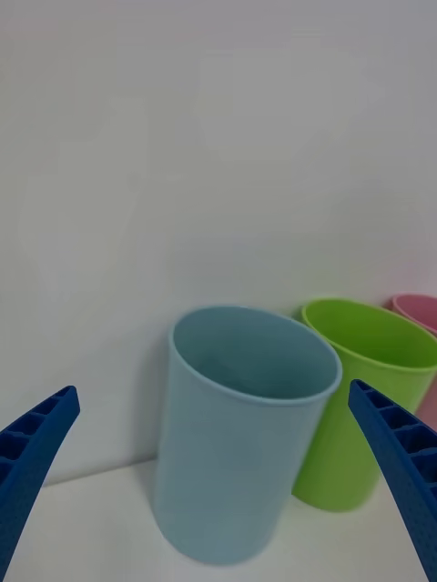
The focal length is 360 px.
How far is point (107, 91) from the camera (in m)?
0.283
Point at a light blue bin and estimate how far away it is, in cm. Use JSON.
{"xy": [240, 427], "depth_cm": 29.1}
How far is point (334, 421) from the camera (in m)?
0.395
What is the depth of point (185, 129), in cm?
31.9
